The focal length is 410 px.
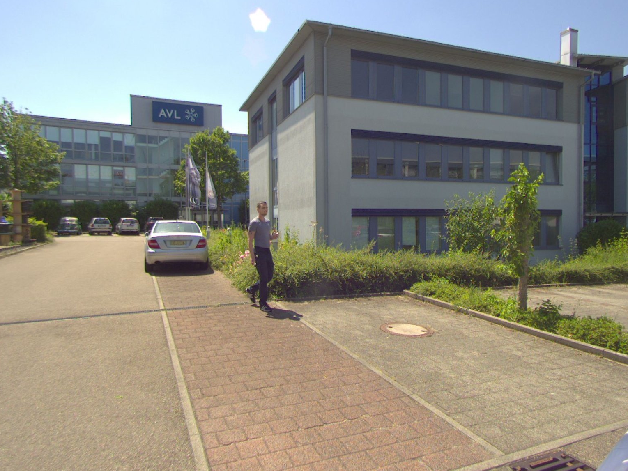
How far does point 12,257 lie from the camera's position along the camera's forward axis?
15.9 metres

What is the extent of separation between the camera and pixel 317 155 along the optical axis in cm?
1637

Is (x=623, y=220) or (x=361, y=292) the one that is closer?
(x=361, y=292)

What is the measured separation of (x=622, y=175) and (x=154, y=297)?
1008 inches

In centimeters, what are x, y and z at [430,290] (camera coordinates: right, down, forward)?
(228, 104, 799)

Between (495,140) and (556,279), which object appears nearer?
(556,279)

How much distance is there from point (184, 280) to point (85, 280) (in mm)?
2380

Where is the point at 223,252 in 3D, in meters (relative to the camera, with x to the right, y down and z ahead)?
(-2.68, 0.49, 12.08)

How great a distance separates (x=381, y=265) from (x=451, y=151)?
1227 centimetres

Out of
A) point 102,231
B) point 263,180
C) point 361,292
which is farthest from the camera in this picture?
point 102,231

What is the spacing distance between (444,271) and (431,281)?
0.98m

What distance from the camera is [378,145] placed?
57.3 feet

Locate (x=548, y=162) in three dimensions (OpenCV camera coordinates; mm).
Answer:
(12084, -3610, 20953)

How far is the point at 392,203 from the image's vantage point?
1758 centimetres

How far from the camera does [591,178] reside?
22.8 m

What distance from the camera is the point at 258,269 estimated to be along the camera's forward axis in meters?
6.87

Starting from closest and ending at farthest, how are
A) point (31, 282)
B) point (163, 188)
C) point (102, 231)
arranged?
point (31, 282), point (102, 231), point (163, 188)

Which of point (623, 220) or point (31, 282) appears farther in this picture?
point (623, 220)

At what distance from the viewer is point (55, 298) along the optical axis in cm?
748

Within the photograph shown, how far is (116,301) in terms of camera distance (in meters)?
7.21

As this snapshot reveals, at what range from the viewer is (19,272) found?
37.5 feet

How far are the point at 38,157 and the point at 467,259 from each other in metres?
36.0

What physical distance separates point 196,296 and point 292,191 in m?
12.2
